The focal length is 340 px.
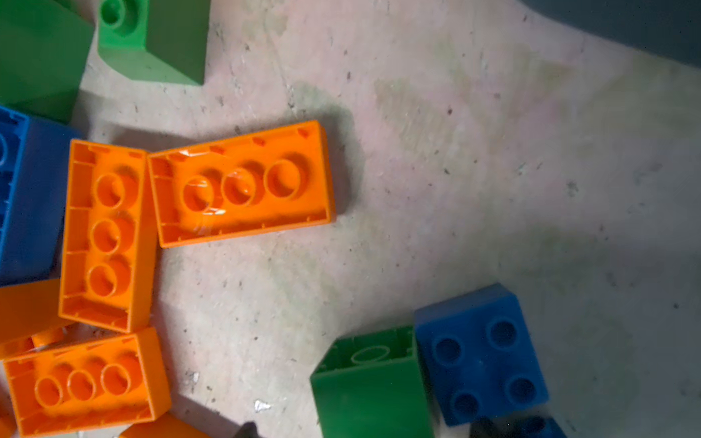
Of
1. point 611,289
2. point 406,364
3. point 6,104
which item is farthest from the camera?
point 6,104

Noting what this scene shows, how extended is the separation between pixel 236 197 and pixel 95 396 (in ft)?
0.310

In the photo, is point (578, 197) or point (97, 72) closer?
point (578, 197)

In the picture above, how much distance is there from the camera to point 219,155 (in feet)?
0.411

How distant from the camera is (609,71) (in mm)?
108

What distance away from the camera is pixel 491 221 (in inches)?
4.47

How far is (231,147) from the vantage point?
12.4 centimetres

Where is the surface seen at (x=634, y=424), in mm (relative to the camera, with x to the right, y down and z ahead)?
(94, 63, 104)

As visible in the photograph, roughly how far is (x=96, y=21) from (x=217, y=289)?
112 mm

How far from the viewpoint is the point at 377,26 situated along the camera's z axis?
0.402 feet

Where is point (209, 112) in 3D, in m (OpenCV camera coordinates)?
(-0.054, -0.038, 0.136)

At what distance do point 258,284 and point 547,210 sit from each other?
0.106 metres

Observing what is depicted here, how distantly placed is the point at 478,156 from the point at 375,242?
0.045m

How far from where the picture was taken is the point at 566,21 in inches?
4.12

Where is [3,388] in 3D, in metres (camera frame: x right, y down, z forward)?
(-0.159, 0.073, 0.155)

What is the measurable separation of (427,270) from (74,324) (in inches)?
5.99

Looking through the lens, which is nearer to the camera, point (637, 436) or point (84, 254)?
point (637, 436)

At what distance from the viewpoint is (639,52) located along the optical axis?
106mm

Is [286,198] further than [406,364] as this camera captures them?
Yes

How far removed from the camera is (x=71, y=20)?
0.137 m

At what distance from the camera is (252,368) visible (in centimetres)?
13.1

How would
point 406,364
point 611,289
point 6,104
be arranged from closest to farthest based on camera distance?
point 406,364
point 611,289
point 6,104
